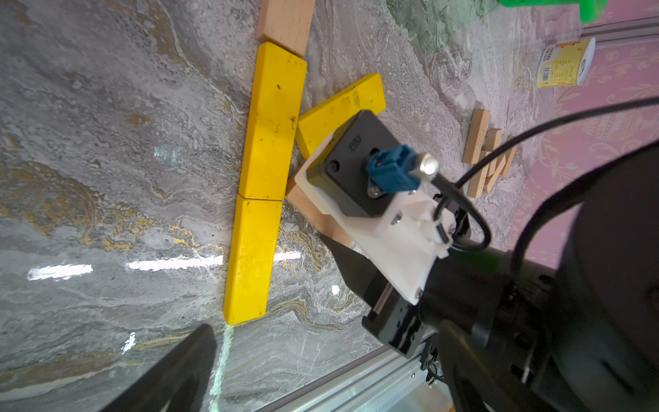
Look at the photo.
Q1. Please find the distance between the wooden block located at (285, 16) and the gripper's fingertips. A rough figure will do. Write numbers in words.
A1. Sixteen centimetres.

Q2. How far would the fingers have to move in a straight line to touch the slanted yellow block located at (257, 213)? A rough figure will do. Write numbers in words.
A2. Nine centimetres.

